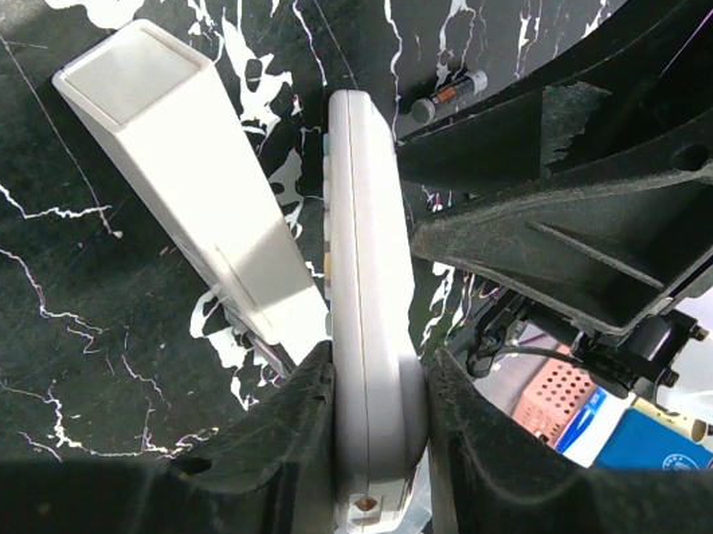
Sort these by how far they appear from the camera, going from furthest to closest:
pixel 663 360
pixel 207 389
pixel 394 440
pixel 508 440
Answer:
1. pixel 663 360
2. pixel 207 389
3. pixel 394 440
4. pixel 508 440

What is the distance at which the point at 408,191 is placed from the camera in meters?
0.287

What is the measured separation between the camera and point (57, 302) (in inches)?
6.21

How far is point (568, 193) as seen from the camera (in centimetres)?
16.2

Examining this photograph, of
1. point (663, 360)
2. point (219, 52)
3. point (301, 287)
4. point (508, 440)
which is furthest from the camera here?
point (663, 360)

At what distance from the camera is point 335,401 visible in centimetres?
11.9

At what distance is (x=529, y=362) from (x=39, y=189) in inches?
32.42

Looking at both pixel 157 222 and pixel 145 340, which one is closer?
pixel 157 222

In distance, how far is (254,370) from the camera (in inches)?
9.95

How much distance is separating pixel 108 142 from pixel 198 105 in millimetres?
22

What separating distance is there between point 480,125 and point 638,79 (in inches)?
2.15

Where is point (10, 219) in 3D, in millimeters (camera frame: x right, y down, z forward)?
(-79, -11, 137)

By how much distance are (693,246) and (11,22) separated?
0.587ft

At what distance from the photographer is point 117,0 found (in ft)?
0.424

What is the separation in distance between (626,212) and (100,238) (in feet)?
0.492

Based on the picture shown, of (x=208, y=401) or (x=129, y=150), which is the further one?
(x=208, y=401)

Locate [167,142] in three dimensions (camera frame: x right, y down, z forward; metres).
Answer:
(-0.039, -0.025, 0.122)

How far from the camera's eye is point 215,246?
0.150 m

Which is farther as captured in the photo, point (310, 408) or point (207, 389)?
point (207, 389)

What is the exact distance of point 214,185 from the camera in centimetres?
13.8

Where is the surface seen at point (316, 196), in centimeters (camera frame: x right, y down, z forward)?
(-1.5, -2.6, 22.0)

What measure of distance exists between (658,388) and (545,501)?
1.598 ft

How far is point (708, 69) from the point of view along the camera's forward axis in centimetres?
17.7
